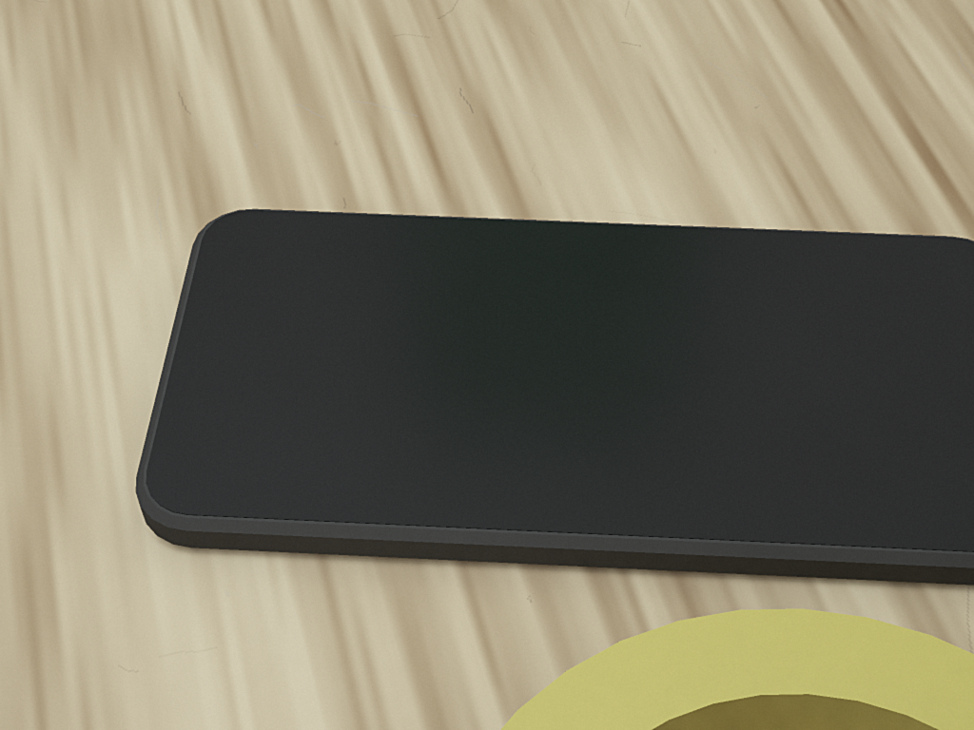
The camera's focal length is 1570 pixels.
Could you estimate how far the spot at (x=596, y=3) is from the camera in millimetres? A rough figure will do.
347 mm
Checking: how far is the spot at (x=726, y=662) from my camera right now in millimetres? A rough figure will do.
217 mm
Where along the depth axis is the spot at (x=630, y=368), counting from the camera in millimetres? A rough figure will do.
271 mm
Kindly provide the distance between the spot at (x=237, y=472) and the spot at (x=711, y=600). Use millimetres. A rough figure will do.
79 mm
Quick one: depth of the spot at (x=652, y=272) in millimetres? A rough figure will do.
285 mm
the spot at (x=237, y=472) further than 100 mm from cam
yep
